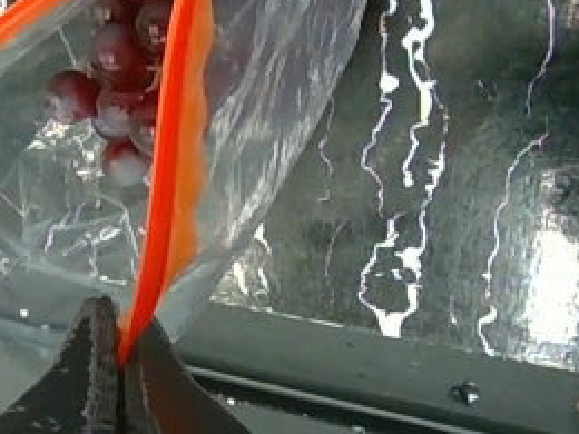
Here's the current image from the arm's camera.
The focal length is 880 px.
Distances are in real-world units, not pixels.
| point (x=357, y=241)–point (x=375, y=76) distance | 6.6 centimeters. |
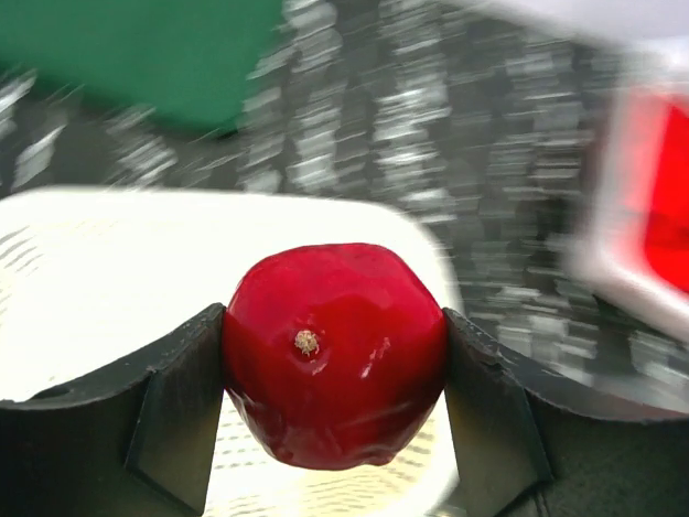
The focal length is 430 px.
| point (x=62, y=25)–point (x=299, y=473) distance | 44.2 centimeters. |
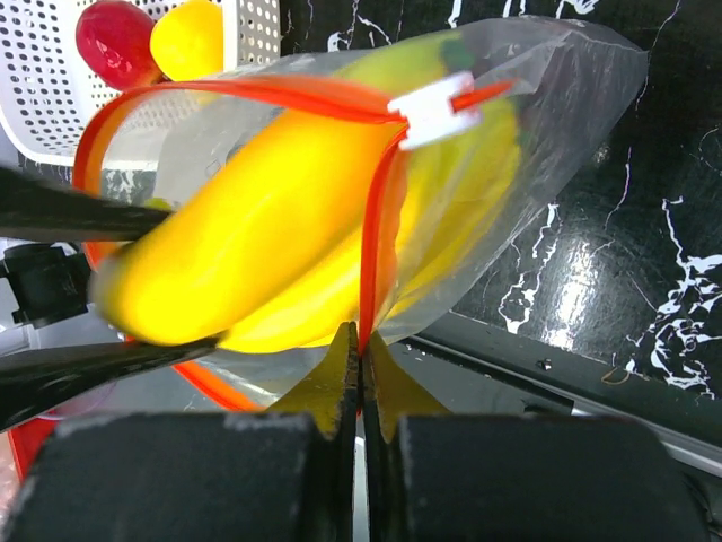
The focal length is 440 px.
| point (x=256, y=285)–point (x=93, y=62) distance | 40.8 centimeters. |
